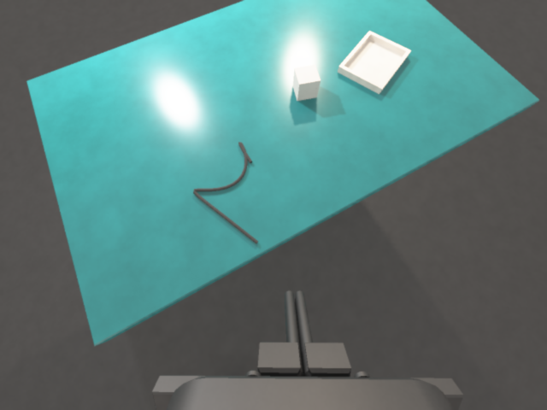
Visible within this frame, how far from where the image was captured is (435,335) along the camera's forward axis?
101.2cm

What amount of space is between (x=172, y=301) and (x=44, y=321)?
49.47 inches

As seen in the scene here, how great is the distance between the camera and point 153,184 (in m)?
0.376

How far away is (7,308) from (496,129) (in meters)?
2.826

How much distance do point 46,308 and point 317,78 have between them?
5.037 feet

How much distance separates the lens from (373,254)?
3.691ft

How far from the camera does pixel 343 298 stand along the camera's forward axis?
1063 mm

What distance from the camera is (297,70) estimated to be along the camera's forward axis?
399mm

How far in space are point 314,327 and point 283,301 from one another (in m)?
0.182

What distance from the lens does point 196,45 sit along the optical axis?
474 millimetres

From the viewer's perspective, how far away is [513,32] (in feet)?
5.208

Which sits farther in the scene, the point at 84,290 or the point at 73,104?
the point at 73,104

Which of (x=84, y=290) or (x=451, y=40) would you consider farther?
(x=451, y=40)

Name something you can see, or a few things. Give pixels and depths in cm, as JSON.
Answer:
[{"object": "tray", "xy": [373, 61], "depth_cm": 45.1}, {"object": "cube", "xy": [306, 82], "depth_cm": 39.0}]

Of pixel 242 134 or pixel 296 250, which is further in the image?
pixel 296 250

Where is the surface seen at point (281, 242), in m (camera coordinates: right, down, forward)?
(0.013, 0.058, 0.346)

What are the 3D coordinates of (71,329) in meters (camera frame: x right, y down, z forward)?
(-0.950, 0.584, 1.036)

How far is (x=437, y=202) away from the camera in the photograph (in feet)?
3.955
